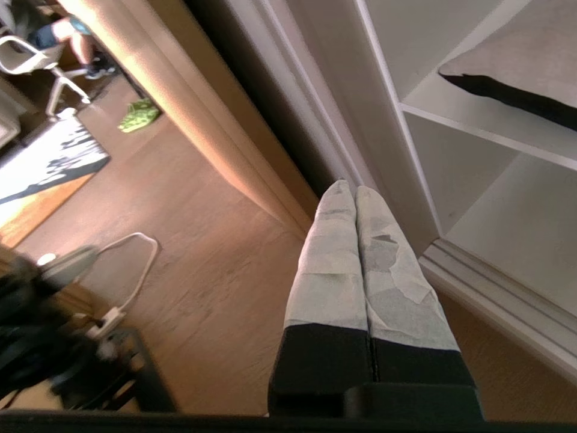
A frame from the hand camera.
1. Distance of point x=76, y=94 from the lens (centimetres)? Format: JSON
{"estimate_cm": 316.0}
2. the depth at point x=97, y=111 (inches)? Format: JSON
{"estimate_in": 119.2}
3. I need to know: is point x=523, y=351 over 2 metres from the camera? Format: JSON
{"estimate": false}
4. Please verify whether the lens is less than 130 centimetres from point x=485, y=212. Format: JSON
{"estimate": true}
